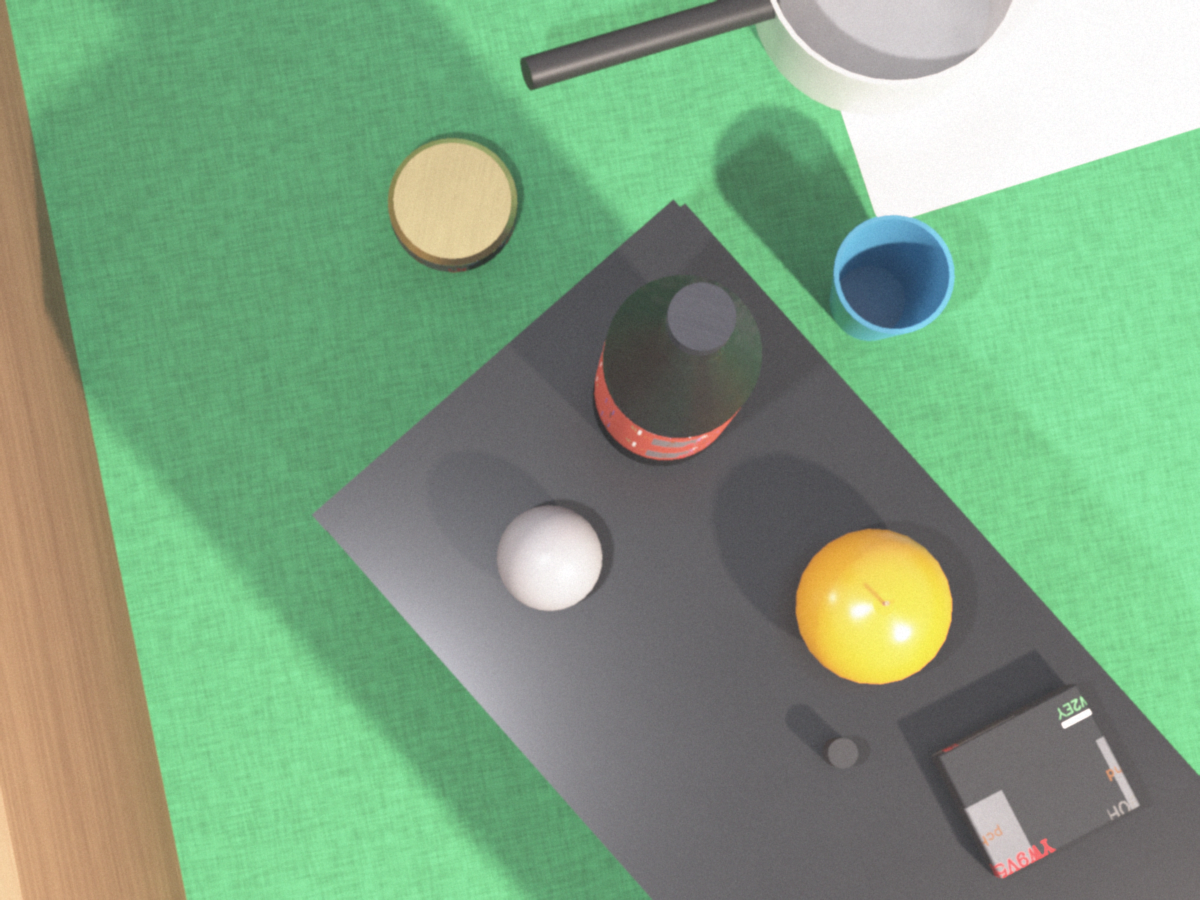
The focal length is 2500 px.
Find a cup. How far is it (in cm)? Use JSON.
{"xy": [890, 278], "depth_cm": 167.9}
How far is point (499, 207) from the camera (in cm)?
164.2
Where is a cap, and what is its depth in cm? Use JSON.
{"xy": [840, 752], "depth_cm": 135.0}
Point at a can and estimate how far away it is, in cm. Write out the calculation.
Position in the image: (452, 205)
Edge pixels: (452, 138), (452, 272)
Size in the image = 272 − 138 = 134 px
Actual size ≈ 8.8 cm
Depth = focal length × actual size / size in the image = 2500 × 8.8 / 134 = 164.2 cm
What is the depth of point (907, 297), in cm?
167.1
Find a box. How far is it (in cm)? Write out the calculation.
Position in the image: (1034, 780)
Edge pixels: (963, 817), (1106, 743)
Size in the image = √((1106 − 963)² + (817 − 743)²) = 161 px
Actual size ≈ 8.8 cm
Depth = focal length × actual size / size in the image = 2500 × 8.8 / 161 = 136.6 cm
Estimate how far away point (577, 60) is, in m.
1.567
